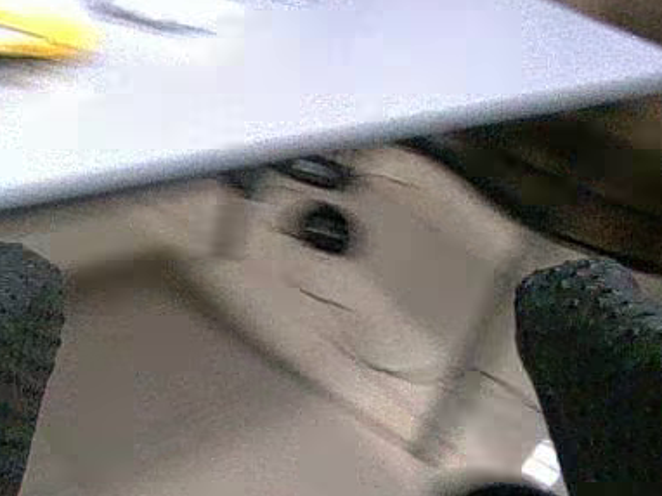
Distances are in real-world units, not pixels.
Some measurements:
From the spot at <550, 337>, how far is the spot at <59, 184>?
Best guess: 280 millimetres.
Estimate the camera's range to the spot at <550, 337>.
Maybe 97 millimetres.
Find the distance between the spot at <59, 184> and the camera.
Estimated at 324 millimetres.
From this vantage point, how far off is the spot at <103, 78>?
398 millimetres, roughly.
